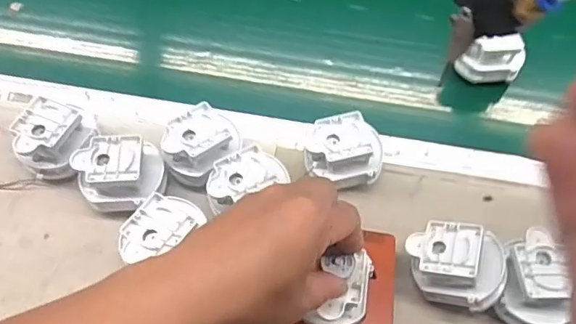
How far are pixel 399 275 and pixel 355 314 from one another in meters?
0.065

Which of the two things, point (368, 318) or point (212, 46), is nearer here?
point (368, 318)

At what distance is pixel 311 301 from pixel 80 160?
231 mm

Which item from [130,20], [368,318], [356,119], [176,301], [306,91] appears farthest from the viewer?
[130,20]

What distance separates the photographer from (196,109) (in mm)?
453

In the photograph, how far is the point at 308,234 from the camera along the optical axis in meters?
0.283

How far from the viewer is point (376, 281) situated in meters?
0.403

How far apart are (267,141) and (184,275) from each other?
0.247 metres

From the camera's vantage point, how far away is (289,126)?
50.7 centimetres

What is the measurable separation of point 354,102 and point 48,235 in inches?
12.51

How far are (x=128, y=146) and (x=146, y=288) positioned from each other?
0.199 meters

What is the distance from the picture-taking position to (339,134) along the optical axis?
450mm

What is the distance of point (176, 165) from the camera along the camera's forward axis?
45.3 cm

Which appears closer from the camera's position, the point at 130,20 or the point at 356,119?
the point at 356,119

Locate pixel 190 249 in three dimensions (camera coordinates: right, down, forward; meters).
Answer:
(-0.054, 0.049, 0.286)

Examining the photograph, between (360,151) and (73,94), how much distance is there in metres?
0.294

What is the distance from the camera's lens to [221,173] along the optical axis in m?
0.423

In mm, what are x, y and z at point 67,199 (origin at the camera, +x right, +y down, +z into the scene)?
(-198, 34, 462)

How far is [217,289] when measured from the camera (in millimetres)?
261

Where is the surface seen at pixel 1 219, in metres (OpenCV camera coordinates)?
(-0.248, 0.050, 0.447)

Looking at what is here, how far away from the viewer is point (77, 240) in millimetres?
440

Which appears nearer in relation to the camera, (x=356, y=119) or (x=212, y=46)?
(x=356, y=119)

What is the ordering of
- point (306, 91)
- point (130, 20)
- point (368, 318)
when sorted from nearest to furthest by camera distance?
point (368, 318), point (306, 91), point (130, 20)
